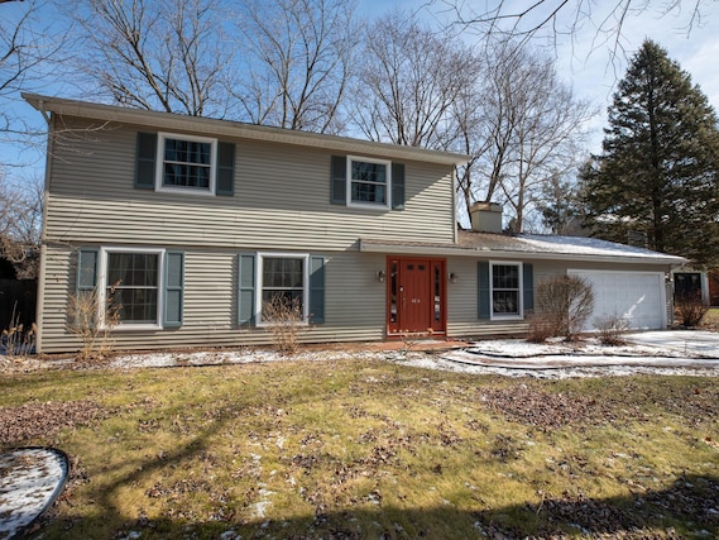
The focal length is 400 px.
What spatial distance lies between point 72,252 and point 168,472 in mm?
6716

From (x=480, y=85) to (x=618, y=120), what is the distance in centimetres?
710

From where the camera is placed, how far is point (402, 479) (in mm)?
3185

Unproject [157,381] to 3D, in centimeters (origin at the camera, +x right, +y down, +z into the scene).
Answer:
(-286, 158, 581)

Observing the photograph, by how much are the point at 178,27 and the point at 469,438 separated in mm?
19506

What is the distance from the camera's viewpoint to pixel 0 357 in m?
7.63

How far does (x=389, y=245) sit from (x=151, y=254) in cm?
523

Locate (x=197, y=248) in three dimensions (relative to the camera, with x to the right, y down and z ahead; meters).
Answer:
(-3.51, -0.47, 8.89)

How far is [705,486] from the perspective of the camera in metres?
3.17

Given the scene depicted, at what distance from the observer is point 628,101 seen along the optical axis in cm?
1962

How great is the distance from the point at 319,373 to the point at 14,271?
12.2 meters

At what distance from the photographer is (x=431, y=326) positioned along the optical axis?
34.7ft

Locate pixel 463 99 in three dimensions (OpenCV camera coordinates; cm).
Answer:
(548, -898, 2103)

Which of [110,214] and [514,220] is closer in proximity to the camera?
[110,214]

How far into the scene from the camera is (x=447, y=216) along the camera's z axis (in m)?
11.1

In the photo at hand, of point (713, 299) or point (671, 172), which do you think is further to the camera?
point (713, 299)

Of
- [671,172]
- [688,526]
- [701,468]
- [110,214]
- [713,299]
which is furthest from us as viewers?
[713,299]

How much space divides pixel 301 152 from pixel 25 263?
14.1 meters

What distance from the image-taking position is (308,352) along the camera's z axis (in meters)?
8.58

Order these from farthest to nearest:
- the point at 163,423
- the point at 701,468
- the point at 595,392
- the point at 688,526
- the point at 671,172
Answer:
the point at 671,172
the point at 595,392
the point at 163,423
the point at 701,468
the point at 688,526

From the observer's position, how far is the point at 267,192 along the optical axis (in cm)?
948

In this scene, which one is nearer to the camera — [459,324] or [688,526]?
[688,526]

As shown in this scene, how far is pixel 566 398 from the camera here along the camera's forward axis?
5.19 meters
